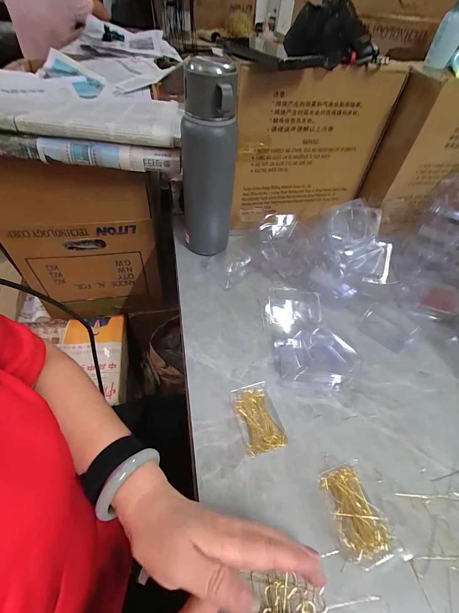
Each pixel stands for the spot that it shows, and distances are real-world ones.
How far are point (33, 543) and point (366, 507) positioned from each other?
0.947 ft

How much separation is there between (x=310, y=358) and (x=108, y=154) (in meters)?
0.433

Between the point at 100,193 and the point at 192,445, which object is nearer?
the point at 192,445

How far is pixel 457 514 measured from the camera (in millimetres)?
291

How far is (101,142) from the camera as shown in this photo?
42.5 cm

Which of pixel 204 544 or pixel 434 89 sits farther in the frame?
pixel 434 89

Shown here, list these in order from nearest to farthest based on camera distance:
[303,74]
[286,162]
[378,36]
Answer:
[303,74]
[286,162]
[378,36]

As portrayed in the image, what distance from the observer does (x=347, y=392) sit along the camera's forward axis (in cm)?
37.2

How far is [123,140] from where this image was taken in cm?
42.7

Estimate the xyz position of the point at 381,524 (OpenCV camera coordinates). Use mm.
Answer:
(149, 212, 270)

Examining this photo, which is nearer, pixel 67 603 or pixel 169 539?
pixel 169 539

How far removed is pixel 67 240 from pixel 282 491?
24.80 inches

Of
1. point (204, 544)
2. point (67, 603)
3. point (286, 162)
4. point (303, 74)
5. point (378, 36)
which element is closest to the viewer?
point (204, 544)

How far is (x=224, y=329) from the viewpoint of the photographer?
0.425 meters

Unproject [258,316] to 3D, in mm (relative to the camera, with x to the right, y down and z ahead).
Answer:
(47, 16, 448)

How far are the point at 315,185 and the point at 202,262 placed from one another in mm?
283

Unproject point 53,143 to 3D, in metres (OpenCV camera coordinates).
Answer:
(-0.264, -0.245, 0.416)

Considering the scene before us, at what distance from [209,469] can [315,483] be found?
0.115 m

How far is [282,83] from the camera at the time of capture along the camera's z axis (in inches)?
16.58

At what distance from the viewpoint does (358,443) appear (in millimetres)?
328

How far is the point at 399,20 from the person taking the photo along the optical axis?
0.555m

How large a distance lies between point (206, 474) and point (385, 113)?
24.32 inches

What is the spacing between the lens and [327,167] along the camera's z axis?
21.27 inches
